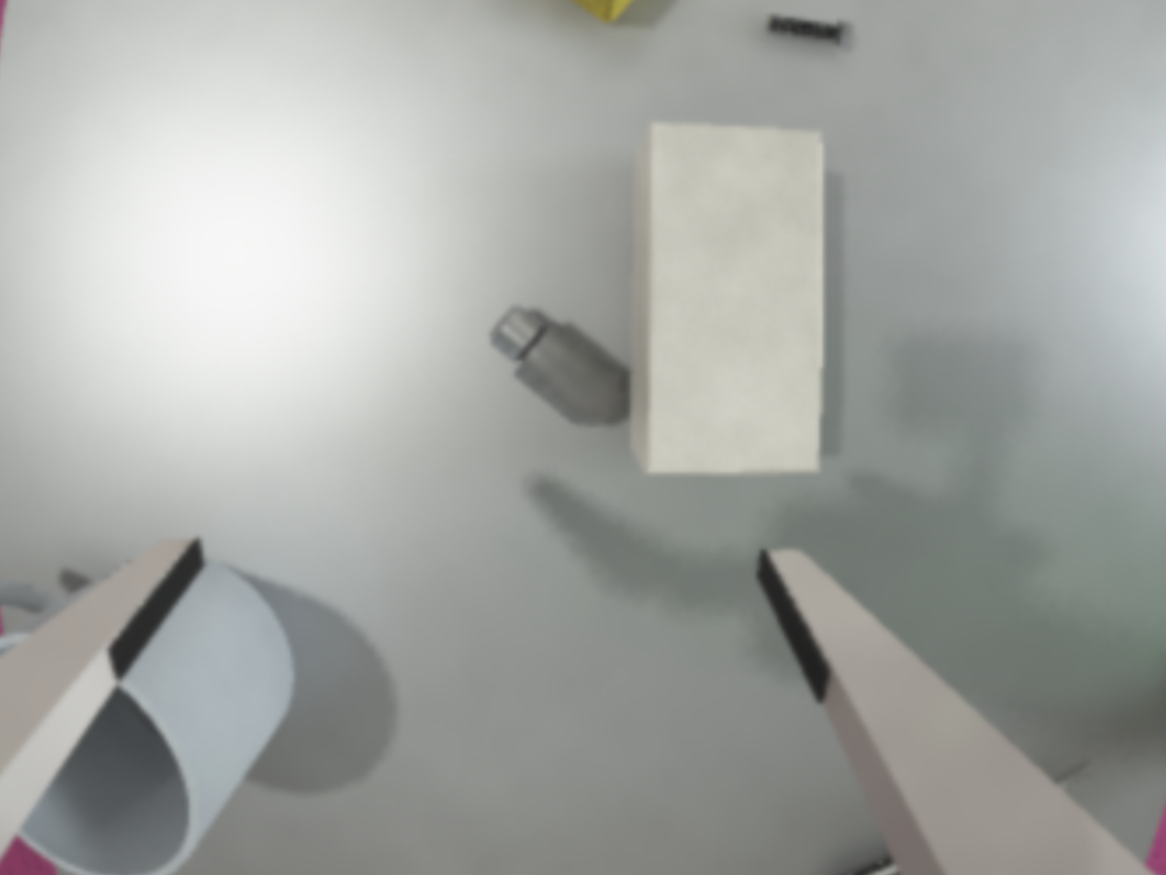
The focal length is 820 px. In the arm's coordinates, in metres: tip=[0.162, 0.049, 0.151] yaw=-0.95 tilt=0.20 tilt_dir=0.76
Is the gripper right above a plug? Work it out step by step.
Plug: at (558, 369)
Going straight down, the gripper lands at: (514, 444)
Gap right in the image ≈ 0.014 m
Gap up in the image ≈ 0.027 m
Image right, in the arm's axes = (cos(yaw), sin(yaw)) = (cos(-0.95), sin(-0.95)) = (0.582, -0.813)
Image up, in the arm's axes = (-sin(yaw), cos(yaw)) = (0.813, 0.582)
Move = gap right · image right + gap up · image up = 0.014 · (0.582, -0.813) + 0.027 · (0.813, 0.582) = (0.030, 0.004) m
New position = tip + move = (0.162, 0.049) + (0.030, 0.004) = (0.192, 0.053) m
Distance to move = √(0.030² + 0.004²) = 0.030 m
Lined up (within 0.02 m)? 0.030 ≥ 0.02, so no
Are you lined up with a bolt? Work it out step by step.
Bolt: at (814, 29)
Going straight down, the gripper lands at: (514, 444)
Gap right in the image ≈ 0.104 m
Gap up in the image ≈ 0.144 m
Image right, in the arm's axes = (cos(yaw), sin(yaw)) = (cos(-0.95), sin(-0.95)) = (0.582, -0.813)
Image up, in the arm's axes = (-sin(yaw), cos(yaw)) = (0.813, 0.582)
Move = gap right · image right + gap up · image up = 0.104 · (0.582, -0.813) + 0.144 · (0.813, 0.582) = (0.178, -0.001) m
New position = tip + move = (0.162, 0.049) + (0.178, -0.001) = (0.340, 0.048) m
Distance to move = √(0.178² + (-0.001)²) = 0.178 m
Lined up (within 0.02 m)? 0.178 ≥ 0.02, so no
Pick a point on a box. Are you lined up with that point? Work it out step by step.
Box: at (726, 299)
Going straight down, the gripper lands at: (514, 444)
Gap right in the image ≈ 0.061 m
Gap up in the image ≈ 0.049 m
Image right, in the arm's axes = (cos(yaw), sin(yaw)) = (cos(-0.95), sin(-0.95)) = (0.582, -0.813)
Image up, in the arm's axes = (-sin(yaw), cos(yaw)) = (0.813, 0.582)
Move = gap right · image right + gap up · image up = 0.061 · (0.582, -0.813) + 0.049 · (0.813, 0.582) = (0.075, -0.021) m
New position = tip + move = (0.162, 0.049) + (0.075, -0.021) = (0.237, 0.028) m
Distance to move = √(0.075² + (-0.021)²) = 0.078 m
Lined up (within 0.02 m)? 0.078 ≥ 0.02, so no
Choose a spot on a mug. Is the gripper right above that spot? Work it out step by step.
Mug: at (124, 761)
Going straight down, the gripper lands at: (514, 444)
Gap right in the image ≈ -0.146 m
Gap up in the image ≈ -0.124 m
Image right, in the arm's axes = (cos(yaw), sin(yaw)) = (cos(-0.95), sin(-0.95)) = (0.582, -0.813)
Image up, in the arm's axes = (-sin(yaw), cos(yaw)) = (0.813, 0.582)
Move = gap right · image right + gap up · image up = -0.146 · (0.582, -0.813) + (-0.124) · (0.813, 0.582) = (-0.186, 0.047) m
New position = tip + move = (0.162, 0.049) + (-0.186, 0.047) = (-0.024, 0.096) m
Distance to move = √((-0.186)² + 0.047²) = 0.192 m
Lined up (within 0.02 m)? 0.192 ≥ 0.02, so no
